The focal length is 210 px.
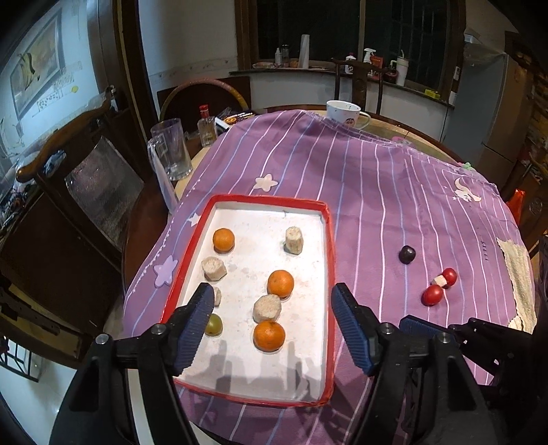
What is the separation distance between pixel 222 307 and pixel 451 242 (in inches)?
17.37

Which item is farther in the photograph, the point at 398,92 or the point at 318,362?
the point at 398,92

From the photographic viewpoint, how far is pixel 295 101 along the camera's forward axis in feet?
4.685

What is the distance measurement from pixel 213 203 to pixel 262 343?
25.1 cm

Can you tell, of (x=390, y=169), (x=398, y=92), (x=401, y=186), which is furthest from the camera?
(x=398, y=92)

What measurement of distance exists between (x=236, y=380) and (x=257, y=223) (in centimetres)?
24.4

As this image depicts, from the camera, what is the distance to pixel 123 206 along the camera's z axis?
1.806 ft

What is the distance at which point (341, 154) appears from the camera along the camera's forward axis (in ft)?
1.646

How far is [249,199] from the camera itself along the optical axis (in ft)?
1.177

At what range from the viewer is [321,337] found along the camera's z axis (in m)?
0.232

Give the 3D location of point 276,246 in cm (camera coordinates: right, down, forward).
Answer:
(0.5, 2.5, 32.1)

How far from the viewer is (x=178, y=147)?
0.463m

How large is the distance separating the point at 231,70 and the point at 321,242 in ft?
5.267

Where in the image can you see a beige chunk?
(216,296)

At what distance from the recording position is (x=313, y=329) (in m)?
0.239

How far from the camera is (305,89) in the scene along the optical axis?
4.399 ft

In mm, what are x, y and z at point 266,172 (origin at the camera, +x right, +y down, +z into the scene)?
(-12, -125, 438)

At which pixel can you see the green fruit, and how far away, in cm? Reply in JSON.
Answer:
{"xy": [214, 325], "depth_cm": 22.7}

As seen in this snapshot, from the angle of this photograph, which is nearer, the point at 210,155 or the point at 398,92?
the point at 210,155

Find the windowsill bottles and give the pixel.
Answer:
(368, 56)
